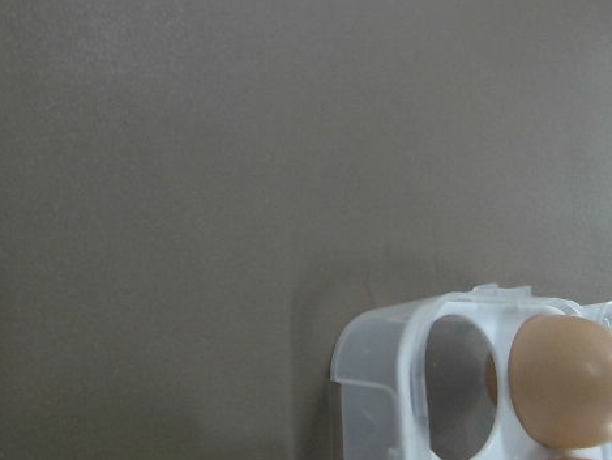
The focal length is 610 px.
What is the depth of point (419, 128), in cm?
24.2
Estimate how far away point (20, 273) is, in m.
0.136
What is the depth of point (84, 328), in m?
0.142
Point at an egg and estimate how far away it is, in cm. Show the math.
Position in the image: (576, 378)
Endpoints: (577, 318), (577, 447)
Size in pixels = 447 - 318 = 129 px
Real size: about 3.9 cm
Distance from the camera = focal length * real size / size in pixels = 610 * 3.9 / 129 = 18.4 cm
